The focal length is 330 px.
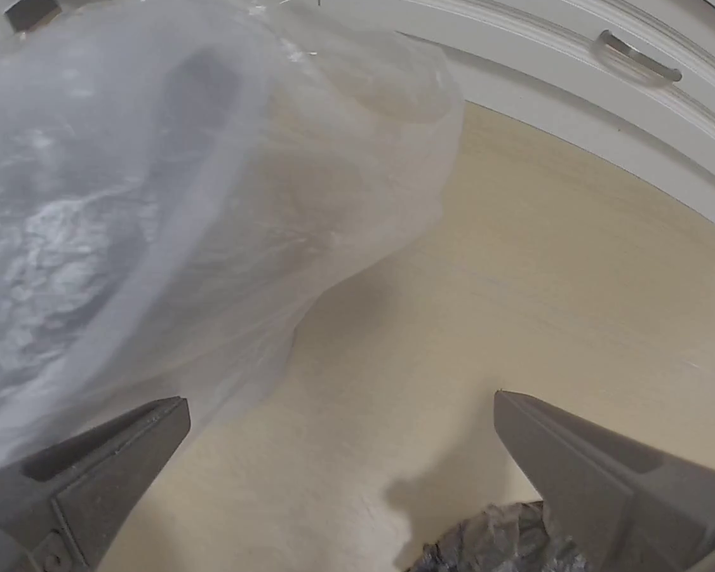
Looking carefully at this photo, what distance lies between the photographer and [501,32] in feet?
0.973

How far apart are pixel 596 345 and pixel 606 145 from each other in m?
0.279

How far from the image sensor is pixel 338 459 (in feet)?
0.885

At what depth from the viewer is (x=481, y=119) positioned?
16.02 inches

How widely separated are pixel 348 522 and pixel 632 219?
19.02 inches

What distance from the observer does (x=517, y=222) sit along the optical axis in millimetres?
356

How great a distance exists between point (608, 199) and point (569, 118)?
121 mm

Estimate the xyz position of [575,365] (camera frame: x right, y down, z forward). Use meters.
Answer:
(0.222, 0.086, 0.304)

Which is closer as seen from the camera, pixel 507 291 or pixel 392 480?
pixel 392 480

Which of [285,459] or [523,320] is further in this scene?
[523,320]

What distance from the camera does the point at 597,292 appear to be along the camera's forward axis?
0.332 meters

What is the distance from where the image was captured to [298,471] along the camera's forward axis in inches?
10.40

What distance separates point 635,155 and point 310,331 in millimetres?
490

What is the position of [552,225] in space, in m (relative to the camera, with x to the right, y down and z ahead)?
(0.234, -0.066, 0.358)

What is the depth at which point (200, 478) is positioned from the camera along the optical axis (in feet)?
0.834

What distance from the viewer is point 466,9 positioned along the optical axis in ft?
0.952

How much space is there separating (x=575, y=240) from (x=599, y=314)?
9.0 centimetres

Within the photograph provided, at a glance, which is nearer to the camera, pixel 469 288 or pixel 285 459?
pixel 285 459

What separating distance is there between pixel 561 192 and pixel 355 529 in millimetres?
430

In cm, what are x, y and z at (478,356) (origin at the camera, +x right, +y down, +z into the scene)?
(11.4, 6.8, 30.5)

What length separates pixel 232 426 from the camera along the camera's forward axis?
0.893ft
